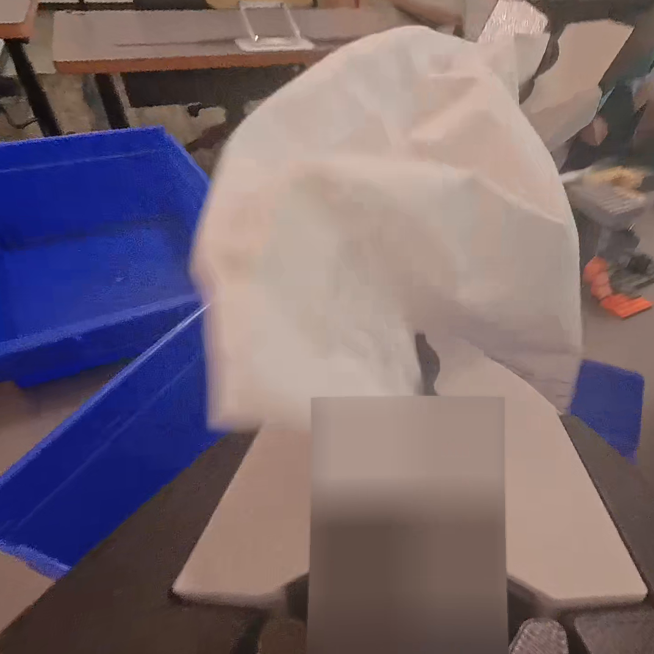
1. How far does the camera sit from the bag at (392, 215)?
From where the picture was taken, the bag at (392, 215) is about 9.9 centimeters away.
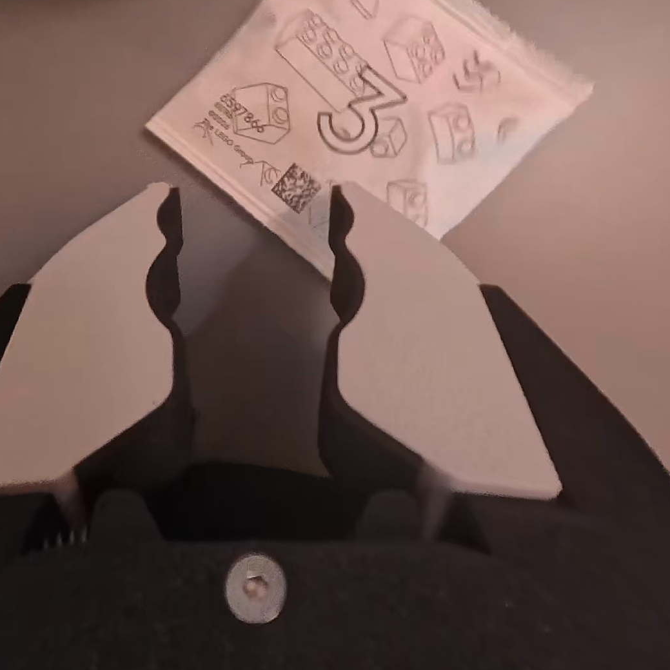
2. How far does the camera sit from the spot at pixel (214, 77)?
From where the picture was taken, the spot at pixel (214, 77) is about 14.2 centimeters away.
